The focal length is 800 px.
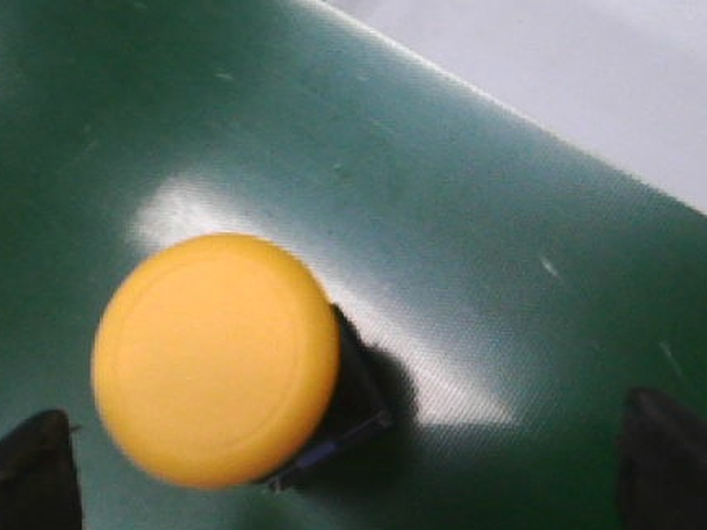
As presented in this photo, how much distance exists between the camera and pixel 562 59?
0.28 m

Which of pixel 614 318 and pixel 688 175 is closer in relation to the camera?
pixel 614 318

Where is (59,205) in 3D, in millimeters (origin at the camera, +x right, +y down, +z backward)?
(-77, -16, -212)

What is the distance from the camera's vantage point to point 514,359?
18.7cm

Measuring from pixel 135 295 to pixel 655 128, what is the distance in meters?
0.20

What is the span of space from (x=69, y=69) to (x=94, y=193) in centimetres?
3.8

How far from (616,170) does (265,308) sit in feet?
0.35

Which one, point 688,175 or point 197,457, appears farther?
point 688,175

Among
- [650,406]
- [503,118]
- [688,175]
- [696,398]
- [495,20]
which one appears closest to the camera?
[650,406]

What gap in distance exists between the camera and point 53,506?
0.10 meters

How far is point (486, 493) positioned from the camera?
0.18 meters

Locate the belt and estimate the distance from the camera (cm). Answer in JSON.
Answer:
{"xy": [508, 345], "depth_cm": 18.8}

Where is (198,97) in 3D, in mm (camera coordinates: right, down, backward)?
(-41, -45, -213)

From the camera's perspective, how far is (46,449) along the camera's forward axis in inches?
3.97

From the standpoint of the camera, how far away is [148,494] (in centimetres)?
19.2

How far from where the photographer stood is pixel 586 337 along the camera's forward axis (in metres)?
0.19

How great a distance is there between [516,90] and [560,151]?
86mm

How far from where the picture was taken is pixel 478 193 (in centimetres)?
19.7
